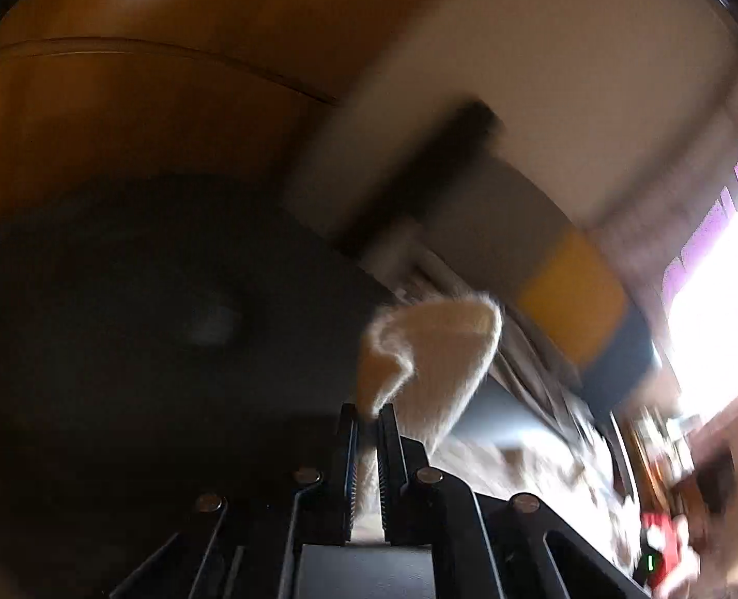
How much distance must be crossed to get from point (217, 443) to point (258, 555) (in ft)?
0.532

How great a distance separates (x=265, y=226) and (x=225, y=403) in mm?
266

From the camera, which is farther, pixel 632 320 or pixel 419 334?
pixel 632 320

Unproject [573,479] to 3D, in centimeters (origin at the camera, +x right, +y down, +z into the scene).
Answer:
(34.1, 28.6, 38.1)

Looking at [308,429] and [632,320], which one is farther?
[632,320]

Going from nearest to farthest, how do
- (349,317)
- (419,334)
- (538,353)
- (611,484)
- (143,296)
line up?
1. (419,334)
2. (143,296)
3. (349,317)
4. (611,484)
5. (538,353)

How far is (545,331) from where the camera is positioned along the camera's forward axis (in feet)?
3.090

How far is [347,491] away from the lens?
0.070 metres

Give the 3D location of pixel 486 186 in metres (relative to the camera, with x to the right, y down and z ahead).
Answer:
(0.359, -0.354, 0.897)

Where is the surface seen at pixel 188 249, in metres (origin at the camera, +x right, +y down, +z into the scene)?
(-0.185, -0.055, 0.290)

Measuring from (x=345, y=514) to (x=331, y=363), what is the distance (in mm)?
236

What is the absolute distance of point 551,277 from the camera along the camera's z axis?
90.8cm

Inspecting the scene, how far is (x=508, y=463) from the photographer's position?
318 mm

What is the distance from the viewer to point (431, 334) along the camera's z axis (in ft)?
0.449

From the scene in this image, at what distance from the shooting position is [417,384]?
0.439 ft

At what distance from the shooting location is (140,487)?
12.5 centimetres

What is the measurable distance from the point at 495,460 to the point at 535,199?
0.849 metres

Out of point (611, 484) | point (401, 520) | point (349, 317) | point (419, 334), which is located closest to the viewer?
point (401, 520)

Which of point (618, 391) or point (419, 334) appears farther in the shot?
point (618, 391)

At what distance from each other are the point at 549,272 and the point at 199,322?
0.989 meters

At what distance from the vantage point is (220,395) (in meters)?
0.205

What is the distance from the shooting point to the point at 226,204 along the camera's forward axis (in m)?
0.392

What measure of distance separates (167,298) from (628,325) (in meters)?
1.277
